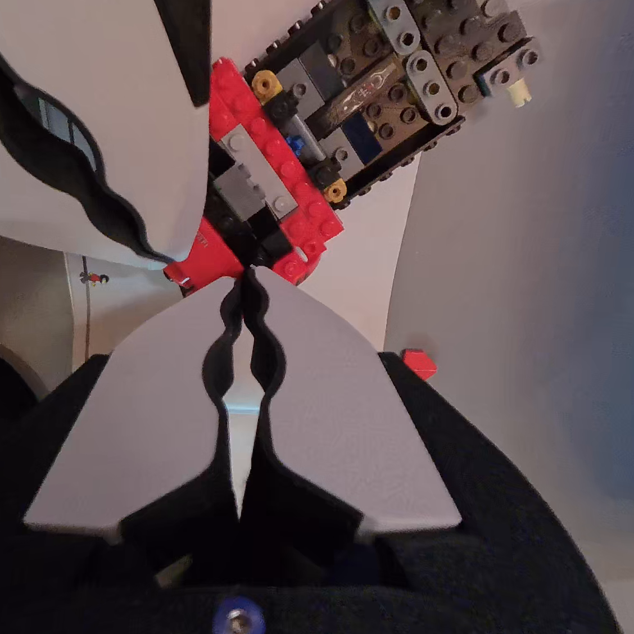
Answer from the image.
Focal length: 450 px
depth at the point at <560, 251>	19.0 centimetres.
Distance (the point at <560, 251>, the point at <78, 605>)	19.2 centimetres.
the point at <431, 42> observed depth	14.2 centimetres.
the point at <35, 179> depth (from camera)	8.4 centimetres.
